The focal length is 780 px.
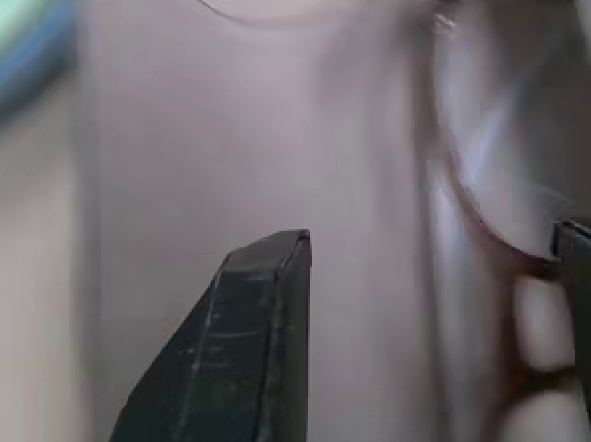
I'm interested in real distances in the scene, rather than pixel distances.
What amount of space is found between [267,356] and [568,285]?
60 mm

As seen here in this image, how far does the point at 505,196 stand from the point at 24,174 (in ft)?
0.381

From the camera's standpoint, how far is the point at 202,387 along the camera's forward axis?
0.230 feet

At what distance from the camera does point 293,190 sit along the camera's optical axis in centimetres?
15.7

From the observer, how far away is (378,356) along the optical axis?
14.3cm

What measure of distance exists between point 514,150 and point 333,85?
0.040m

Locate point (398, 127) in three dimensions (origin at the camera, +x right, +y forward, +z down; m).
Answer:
(0.020, 0.149, -0.018)

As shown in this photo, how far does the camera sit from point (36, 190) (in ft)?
0.621

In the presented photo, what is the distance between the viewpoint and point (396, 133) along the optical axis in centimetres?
15.0

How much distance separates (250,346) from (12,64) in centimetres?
12.9

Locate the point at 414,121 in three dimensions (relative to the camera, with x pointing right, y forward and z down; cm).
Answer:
(2.3, 14.7, -1.9)

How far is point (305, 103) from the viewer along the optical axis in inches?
6.29

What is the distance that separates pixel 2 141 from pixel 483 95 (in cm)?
12.0

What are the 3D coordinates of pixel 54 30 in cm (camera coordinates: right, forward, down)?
(-5.4, 17.6, -4.3)

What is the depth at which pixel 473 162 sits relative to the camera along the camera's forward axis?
0.140 meters

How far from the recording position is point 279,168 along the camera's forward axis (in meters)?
0.158

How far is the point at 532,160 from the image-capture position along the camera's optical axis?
13.7 cm

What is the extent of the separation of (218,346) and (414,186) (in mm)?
79
